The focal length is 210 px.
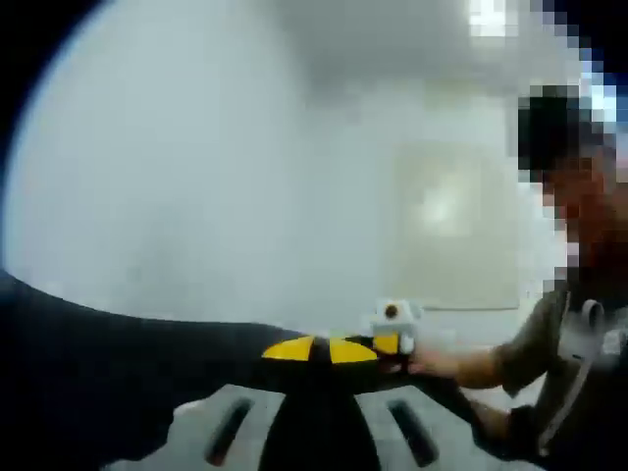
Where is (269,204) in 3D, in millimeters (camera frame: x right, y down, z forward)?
(-218, -158, 864)

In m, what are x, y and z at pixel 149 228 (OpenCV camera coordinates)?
(-0.431, -0.033, 0.393)

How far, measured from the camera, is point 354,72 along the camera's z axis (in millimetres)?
1109

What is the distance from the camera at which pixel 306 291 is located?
0.819 metres

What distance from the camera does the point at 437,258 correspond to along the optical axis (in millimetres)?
716

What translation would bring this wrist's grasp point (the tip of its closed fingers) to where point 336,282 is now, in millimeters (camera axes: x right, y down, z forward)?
(64, 109, 676)

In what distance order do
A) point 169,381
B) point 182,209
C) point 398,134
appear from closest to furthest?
1. point 169,381
2. point 182,209
3. point 398,134

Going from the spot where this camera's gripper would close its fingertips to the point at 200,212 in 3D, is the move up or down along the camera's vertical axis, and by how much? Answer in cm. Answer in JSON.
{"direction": "up", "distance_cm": 13.8}

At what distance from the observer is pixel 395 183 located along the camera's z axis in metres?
0.848

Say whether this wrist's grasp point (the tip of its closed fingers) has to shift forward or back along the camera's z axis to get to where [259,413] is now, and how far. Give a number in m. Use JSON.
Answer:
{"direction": "back", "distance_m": 0.081}

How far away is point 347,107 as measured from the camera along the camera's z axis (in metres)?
1.029

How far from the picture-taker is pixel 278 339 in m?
0.592

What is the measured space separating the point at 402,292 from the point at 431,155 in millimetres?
651

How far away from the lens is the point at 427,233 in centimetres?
75.3

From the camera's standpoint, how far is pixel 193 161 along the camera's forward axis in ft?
1.643

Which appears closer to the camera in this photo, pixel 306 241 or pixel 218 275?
pixel 218 275

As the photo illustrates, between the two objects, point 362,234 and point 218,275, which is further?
point 362,234

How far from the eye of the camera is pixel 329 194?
35.89 inches

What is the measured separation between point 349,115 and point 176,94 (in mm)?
910

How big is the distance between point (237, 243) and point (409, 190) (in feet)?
2.389

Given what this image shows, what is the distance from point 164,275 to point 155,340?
0.738 ft

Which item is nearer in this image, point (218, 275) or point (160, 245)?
point (160, 245)

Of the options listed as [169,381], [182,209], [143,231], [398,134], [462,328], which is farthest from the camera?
[398,134]

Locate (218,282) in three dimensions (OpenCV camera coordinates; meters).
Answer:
(-0.340, 0.136, 0.625)

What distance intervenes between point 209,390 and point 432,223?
0.866 meters

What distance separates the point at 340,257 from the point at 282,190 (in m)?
0.416

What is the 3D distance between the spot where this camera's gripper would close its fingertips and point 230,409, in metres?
0.086
